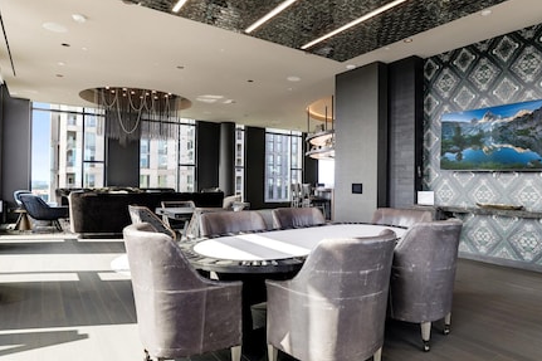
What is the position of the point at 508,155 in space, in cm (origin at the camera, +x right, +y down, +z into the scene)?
(357, -38, 540)

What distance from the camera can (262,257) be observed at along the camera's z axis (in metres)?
2.44

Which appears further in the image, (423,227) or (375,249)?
(423,227)

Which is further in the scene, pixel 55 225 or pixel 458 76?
pixel 55 225

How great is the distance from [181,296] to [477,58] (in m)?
6.03

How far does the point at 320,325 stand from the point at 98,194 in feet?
25.1

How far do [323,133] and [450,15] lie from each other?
174 inches

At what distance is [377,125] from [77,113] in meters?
9.82

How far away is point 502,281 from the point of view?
4674 mm

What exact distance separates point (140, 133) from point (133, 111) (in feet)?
1.95

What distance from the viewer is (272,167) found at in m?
16.7

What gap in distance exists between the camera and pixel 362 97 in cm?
717

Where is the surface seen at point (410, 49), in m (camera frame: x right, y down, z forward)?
(2.42, -2.25, 6.34)

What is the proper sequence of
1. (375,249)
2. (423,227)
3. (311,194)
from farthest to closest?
(311,194) > (423,227) > (375,249)

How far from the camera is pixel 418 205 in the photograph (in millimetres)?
6534

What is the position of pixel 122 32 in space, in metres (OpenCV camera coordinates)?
(-2.23, -2.24, 5.83)

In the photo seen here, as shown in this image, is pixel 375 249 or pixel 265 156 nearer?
pixel 375 249

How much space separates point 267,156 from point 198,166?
3424mm

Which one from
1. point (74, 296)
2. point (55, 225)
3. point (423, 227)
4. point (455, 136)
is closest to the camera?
point (423, 227)

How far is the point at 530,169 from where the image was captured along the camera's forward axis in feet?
16.9

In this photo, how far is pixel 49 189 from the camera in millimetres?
11701

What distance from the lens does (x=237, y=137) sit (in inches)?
608

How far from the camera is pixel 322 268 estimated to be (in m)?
2.05
